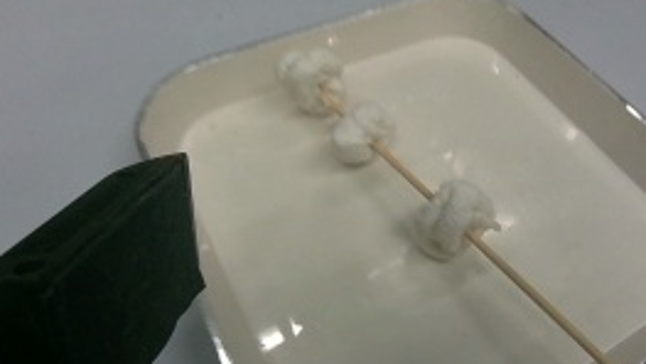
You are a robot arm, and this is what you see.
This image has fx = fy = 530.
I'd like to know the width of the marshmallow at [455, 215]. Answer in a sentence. Width-wise, the marshmallow at [455, 215] comes in at 25 mm.
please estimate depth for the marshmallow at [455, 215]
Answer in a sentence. The estimated depth of the marshmallow at [455, 215] from the camera is 158 mm.
